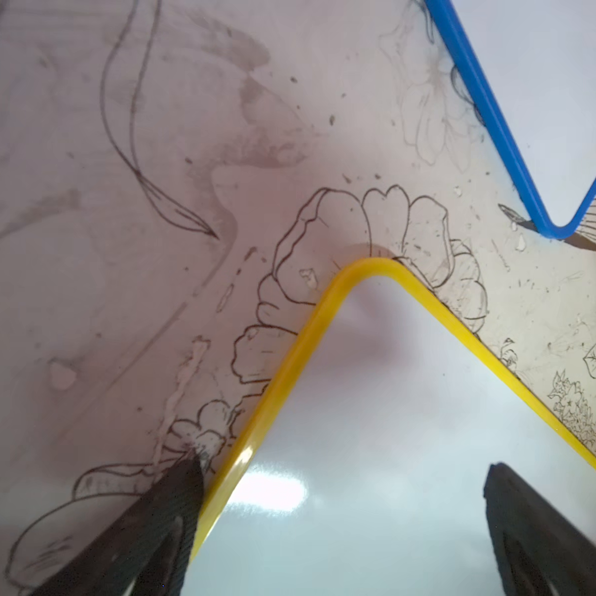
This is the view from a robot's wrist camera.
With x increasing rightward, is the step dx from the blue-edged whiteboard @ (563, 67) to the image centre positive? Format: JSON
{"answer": "no"}
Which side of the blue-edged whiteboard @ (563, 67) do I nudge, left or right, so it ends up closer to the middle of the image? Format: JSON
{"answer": "right"}
